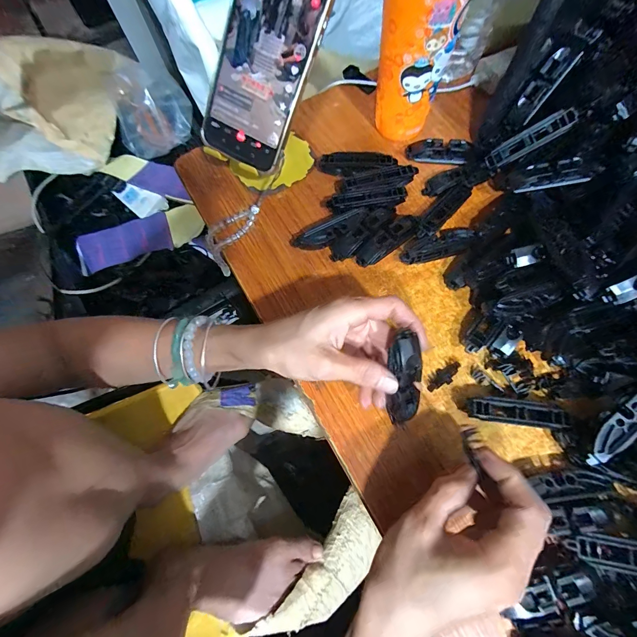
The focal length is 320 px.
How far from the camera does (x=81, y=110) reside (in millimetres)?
789

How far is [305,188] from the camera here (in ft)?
1.156

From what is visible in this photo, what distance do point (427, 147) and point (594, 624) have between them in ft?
1.356

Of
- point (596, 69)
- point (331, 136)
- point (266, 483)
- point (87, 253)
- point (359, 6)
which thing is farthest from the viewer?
point (359, 6)

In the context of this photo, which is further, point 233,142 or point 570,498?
point 233,142

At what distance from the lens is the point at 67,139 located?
74.7 cm

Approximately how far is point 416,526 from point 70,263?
3.033 ft

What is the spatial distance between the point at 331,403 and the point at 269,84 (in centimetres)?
27.7

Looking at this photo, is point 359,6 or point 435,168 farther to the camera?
point 359,6

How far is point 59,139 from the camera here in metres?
0.747

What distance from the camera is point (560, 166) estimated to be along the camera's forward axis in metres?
0.294

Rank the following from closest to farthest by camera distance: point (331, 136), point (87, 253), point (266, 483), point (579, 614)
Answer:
point (579, 614) < point (331, 136) < point (266, 483) < point (87, 253)

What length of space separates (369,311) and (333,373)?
0.050m

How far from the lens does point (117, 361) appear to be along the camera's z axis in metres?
0.279

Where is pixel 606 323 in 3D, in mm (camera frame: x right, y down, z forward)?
(227, 4, 251)

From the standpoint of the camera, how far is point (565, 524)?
224mm

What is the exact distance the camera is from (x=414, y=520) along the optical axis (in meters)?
0.185

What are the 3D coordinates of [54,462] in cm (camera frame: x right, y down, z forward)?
(-15.2, 8.3, 18.3)

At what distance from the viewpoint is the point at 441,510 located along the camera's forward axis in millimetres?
186

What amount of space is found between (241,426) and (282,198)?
31.5cm

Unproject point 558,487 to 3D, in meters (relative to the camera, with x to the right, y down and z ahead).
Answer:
(0.176, 0.124, 0.233)

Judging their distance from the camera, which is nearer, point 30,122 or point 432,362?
point 432,362

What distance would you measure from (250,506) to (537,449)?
0.361 metres
